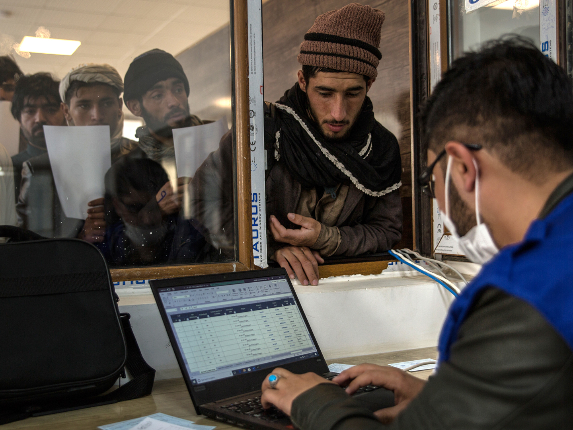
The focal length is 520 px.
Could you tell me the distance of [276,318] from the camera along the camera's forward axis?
113 centimetres

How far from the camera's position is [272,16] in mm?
3029

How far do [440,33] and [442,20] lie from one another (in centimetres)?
4

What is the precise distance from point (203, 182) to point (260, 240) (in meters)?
0.24

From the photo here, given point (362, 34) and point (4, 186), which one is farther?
point (362, 34)

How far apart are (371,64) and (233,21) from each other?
572 mm

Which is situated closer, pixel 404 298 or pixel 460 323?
pixel 460 323

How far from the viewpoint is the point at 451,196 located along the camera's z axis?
2.47ft

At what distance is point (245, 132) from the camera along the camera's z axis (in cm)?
147

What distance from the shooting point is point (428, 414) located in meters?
0.55

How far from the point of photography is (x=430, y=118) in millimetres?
774

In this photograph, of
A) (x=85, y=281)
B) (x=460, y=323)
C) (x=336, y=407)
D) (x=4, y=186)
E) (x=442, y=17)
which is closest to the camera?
(x=460, y=323)

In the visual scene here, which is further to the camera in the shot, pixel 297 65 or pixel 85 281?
pixel 297 65

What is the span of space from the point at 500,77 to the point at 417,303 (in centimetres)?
98

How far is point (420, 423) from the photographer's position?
55 cm

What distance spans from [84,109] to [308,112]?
30.5 inches

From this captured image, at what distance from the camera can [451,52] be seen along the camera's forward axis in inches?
69.5

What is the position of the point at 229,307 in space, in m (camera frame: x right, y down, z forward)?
(-0.12, 0.19, 1.07)

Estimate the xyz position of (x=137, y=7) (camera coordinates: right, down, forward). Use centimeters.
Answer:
(-45, -62, 155)

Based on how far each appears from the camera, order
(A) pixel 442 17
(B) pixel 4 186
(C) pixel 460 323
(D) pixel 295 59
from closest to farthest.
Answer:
(C) pixel 460 323
(B) pixel 4 186
(A) pixel 442 17
(D) pixel 295 59

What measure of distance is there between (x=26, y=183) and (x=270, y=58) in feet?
6.61

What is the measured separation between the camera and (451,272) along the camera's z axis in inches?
69.2

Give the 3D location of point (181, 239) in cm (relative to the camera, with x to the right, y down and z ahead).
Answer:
(-30, 7, 149)
